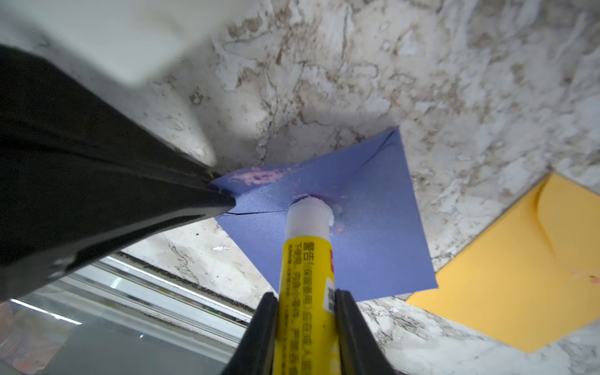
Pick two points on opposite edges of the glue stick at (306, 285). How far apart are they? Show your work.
True span ≈ 2.0 cm
Edges: (279, 285), (334, 285)
Span in the image = 334 - 279 = 55 px
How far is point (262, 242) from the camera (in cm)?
13.4
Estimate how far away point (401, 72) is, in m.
0.085
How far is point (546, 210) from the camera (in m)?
0.105
